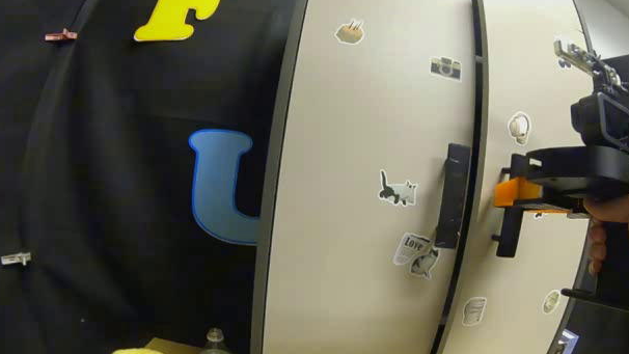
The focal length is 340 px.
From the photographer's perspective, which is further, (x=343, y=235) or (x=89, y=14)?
(x=89, y=14)

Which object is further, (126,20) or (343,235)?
(126,20)

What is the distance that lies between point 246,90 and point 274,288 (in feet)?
1.88

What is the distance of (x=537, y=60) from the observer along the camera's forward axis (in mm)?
433

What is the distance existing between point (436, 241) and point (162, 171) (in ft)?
2.21

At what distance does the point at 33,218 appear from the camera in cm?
64.8

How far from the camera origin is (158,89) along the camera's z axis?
2.553 ft

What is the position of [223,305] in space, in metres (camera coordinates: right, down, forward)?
(-0.241, 0.377, 0.785)

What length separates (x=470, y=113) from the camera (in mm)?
425

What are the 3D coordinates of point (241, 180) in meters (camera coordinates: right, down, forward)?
(-0.177, 0.006, 0.793)

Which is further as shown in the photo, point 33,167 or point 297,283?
point 33,167

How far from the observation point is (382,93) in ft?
1.39

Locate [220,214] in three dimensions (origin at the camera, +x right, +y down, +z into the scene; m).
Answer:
(-0.232, 0.101, 0.790)

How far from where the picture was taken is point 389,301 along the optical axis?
16.61 inches

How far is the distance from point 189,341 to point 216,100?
74.7 cm

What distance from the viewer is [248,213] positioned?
79.4cm

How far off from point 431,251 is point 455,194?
0.321 feet

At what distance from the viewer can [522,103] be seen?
0.43 meters

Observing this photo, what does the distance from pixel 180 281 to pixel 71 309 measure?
396 mm

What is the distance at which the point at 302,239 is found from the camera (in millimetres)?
418

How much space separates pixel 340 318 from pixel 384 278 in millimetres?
89
